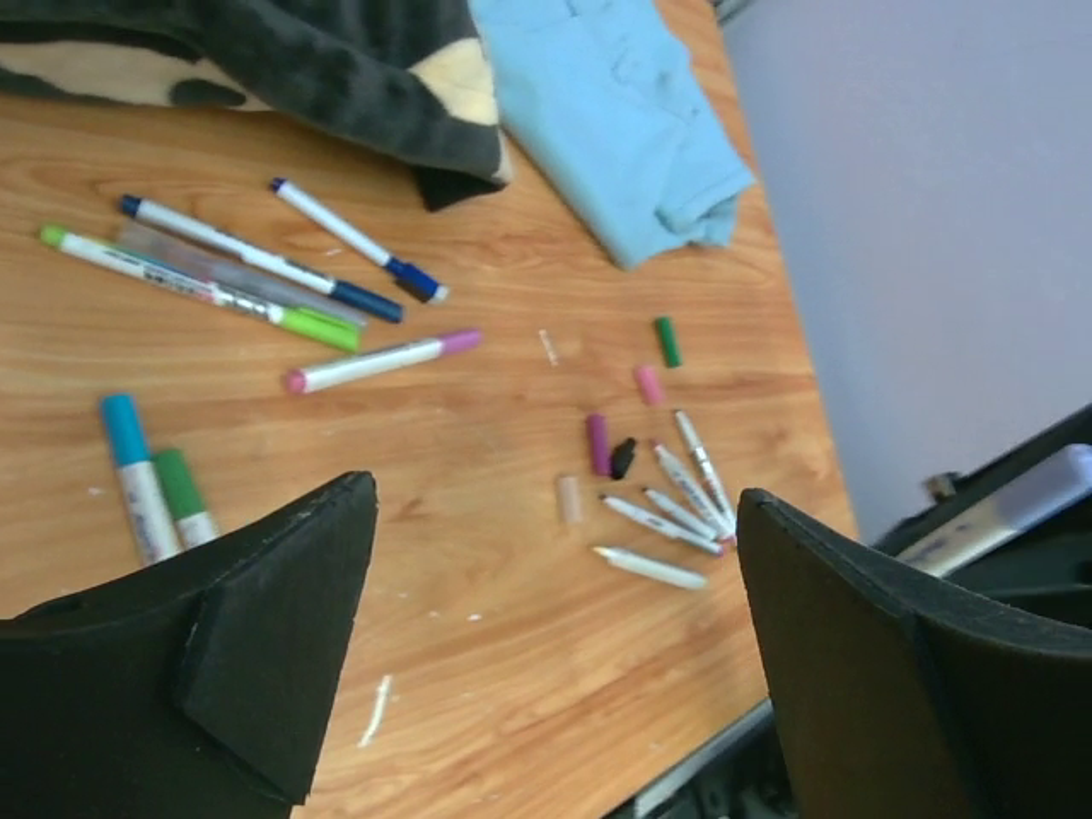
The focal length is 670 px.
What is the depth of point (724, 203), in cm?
61.4
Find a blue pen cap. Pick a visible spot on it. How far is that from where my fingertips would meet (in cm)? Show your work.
Where the fingertips would meet: at (553, 498), depth ≈ 14.9 cm
Blue pen cap: at (120, 410), depth ≈ 27.7 cm
Ahead = object depth - fingertip depth = 27.7 - 14.9 = 12.8 cm
Right of the fingertips ≈ -18.2 cm
Down from the fingertips ≈ -2.1 cm
Total distance = √(ahead² + right² + down²) = √(12.8² + (-18.2)² + (-2.1)²) = 22.3 cm
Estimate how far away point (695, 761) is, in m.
0.463
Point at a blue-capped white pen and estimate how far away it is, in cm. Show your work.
Position in the image: (406, 273)
Edge pixels: (275, 179), (440, 300)
Span in pixels = √((440 - 275)² + (300 - 179)²) = 205 px
Real span ≈ 10.8 cm
Depth = focal length · real span / span in pixels = 670 · 10.8 / 205 = 35.3 cm
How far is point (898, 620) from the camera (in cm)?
7.9
